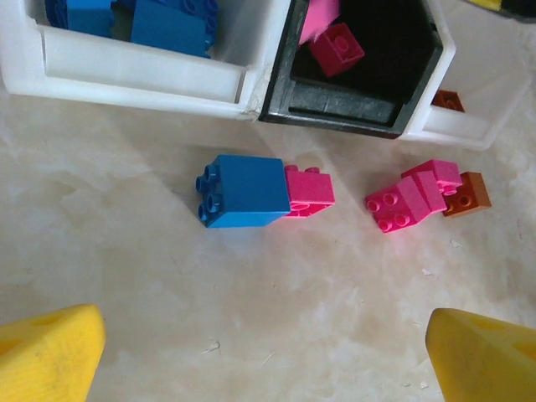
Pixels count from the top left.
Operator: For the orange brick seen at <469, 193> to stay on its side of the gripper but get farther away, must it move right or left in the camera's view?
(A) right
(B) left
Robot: (A)
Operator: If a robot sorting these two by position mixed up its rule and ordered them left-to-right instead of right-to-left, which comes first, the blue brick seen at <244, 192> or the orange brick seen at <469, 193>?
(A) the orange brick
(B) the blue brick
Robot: (B)
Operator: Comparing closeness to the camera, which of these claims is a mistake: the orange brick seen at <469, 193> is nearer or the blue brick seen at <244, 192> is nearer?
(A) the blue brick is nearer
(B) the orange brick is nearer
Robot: (B)
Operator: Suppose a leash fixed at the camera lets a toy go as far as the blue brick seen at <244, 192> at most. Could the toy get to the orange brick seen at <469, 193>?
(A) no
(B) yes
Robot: (A)
